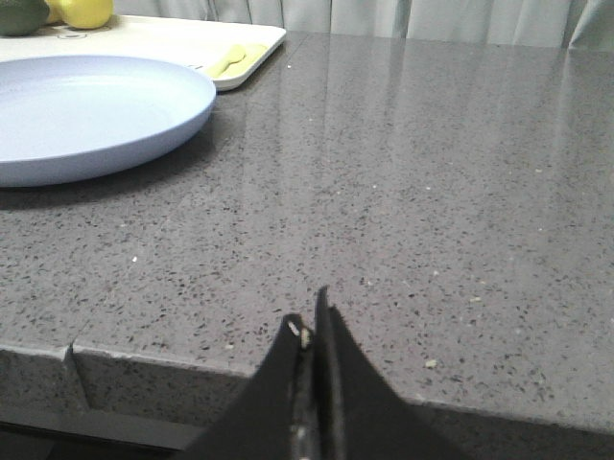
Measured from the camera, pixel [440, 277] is 229 mm away.
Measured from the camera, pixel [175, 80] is 413 mm away.
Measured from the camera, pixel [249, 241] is 249 mm away.
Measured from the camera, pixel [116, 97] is 416 mm away.
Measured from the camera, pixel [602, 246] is 257 mm away.
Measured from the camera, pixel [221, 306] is 207 mm away.
